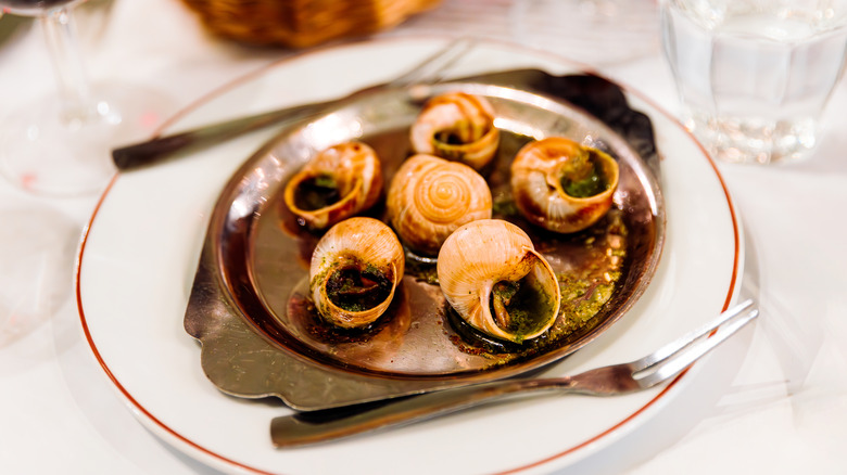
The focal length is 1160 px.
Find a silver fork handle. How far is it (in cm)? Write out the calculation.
Location: (401, 411)
Opposite edges: (270, 435), (570, 379)
Apparent size = sqrt((570 - 270)^2 + (435 - 379)^2) = 305 px
Physical size ≈ 8.6 cm
Distance from the camera = focal length * physical size / apparent size = 1160 * 8.6 / 305 = 32.7 cm
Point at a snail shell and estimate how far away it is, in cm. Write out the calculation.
Location: (498, 281)
Opposite edges: (452, 234), (547, 329)
Apparent size = sqrt((547 - 452)^2 + (329 - 234)^2) = 134 px
Physical size ≈ 4.1 cm
Distance from the camera = focal length * physical size / apparent size = 1160 * 4.1 / 134 = 35.5 cm
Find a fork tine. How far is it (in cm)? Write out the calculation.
Location: (693, 351)
Opposite edges: (640, 384), (758, 310)
Apparent size = sqrt((758 - 640)^2 + (384 - 310)^2) = 139 px
Physical size ≈ 4.0 cm
Distance from the camera = focal length * physical size / apparent size = 1160 * 4.0 / 139 = 33.4 cm
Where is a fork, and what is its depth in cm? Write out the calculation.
Location: (488, 392)
Opposite edges: (270, 435), (757, 313)
Apparent size = sqrt((757 - 270)^2 + (435 - 313)^2) = 502 px
Physical size ≈ 14.3 cm
Distance from the camera = focal length * physical size / apparent size = 1160 * 14.3 / 502 = 33.0 cm
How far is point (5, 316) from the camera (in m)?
0.40
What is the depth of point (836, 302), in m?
0.39
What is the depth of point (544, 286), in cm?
36.0
